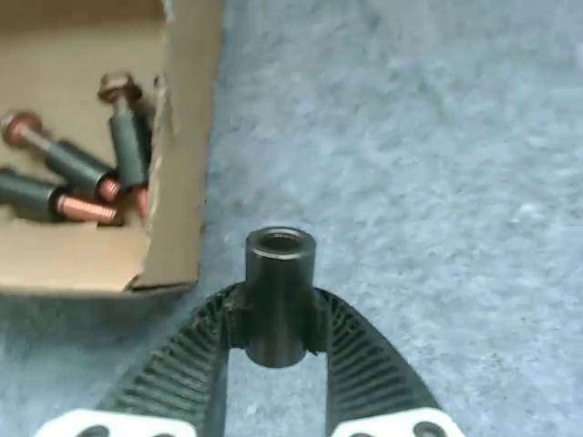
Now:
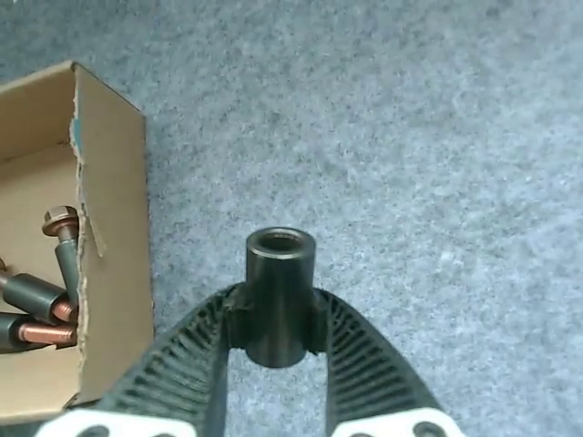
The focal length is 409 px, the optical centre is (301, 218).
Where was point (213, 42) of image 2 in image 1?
out of view
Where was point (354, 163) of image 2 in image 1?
[453, 90]
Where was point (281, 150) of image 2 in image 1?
[376, 61]
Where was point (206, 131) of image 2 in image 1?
[292, 20]
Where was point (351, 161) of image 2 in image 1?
[449, 87]
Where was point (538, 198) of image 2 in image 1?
out of view
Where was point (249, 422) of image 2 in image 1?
hidden
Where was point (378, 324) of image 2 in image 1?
[440, 260]
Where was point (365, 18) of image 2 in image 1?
out of view
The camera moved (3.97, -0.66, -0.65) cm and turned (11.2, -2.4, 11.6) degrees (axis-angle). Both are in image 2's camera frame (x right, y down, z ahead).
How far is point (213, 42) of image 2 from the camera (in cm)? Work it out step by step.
Same point in image 1: out of view, so can't triangulate
Depth by eye ≈ 23.7 cm
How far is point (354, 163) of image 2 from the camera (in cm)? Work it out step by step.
Same point in image 1: (453, 90)
Lens distortion: small
Without the rotation = (453, 90) rotated by (-11.2, 2.4, -11.6) degrees = (445, 144)
Shift in x = 445 − 354 = 91 px
Pixels from centre = 445 − 301 = 144 px
Depth = (focal length × move right − pixels from centre × move ahead) / shift = (409 × 3.97 − 144 × (-0.65)) / 91 = (1623.73 − (-93.6)) / 91 = 1717.33 / 91 = 18.9 cm
